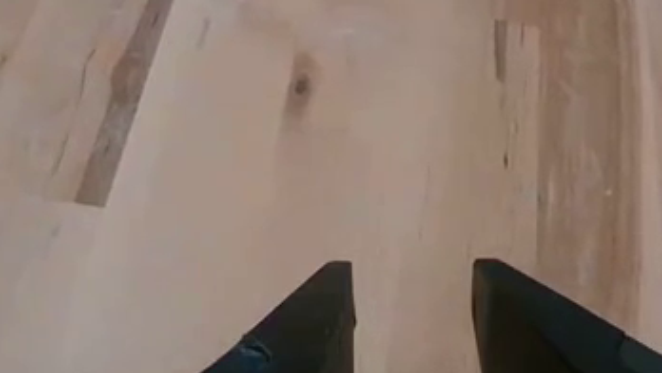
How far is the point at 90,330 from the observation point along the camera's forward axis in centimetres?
17.1

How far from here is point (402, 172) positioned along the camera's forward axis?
198 mm

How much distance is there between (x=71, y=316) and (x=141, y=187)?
0.137 feet

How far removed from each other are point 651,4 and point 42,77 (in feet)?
0.737

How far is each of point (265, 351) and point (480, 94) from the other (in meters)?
0.161

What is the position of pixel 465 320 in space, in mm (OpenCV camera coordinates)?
(40, 39, 180)

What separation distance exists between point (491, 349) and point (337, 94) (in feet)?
0.428

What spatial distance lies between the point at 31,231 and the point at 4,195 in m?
0.014

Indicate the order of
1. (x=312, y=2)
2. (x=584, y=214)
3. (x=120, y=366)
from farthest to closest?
(x=312, y=2), (x=584, y=214), (x=120, y=366)

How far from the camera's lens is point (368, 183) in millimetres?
195

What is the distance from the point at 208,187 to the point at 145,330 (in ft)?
0.149

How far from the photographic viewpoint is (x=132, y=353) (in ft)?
0.557

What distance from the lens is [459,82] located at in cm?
21.4

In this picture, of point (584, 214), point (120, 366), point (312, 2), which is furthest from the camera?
point (312, 2)

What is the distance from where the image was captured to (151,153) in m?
0.193

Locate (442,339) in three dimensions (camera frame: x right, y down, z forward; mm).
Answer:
(32, 44, 177)

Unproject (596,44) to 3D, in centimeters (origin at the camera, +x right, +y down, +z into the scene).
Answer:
(9.9, -5.3, 22.5)

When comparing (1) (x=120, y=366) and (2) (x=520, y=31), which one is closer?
(1) (x=120, y=366)

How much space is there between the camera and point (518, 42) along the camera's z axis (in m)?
0.223

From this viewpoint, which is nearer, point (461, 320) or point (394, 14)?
point (461, 320)

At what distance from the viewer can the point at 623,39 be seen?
0.747 feet

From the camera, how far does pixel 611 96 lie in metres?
0.217

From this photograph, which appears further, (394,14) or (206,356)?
(394,14)
